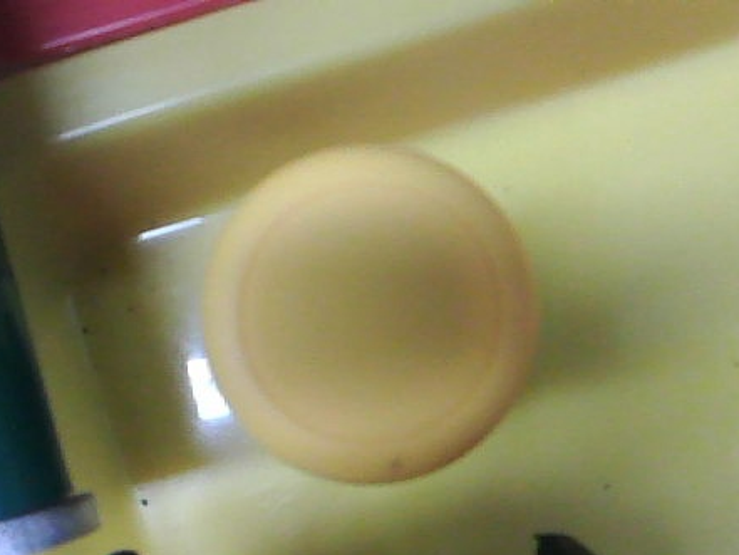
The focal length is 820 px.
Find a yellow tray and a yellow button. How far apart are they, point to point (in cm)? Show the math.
Yellow tray: at (676, 151), depth ≈ 17.1 cm
Yellow button: at (369, 306), depth ≈ 9.1 cm
Gap across the image ≈ 7.7 cm
Depth gap = 17.1 − 9.1 = 8.0 cm
Total distance = √(gap across the image² + depth gap²) = √(7.7² + 8.0²) = 11.1 cm
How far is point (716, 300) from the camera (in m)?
0.171
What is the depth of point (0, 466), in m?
0.100
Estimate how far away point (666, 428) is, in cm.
17.0
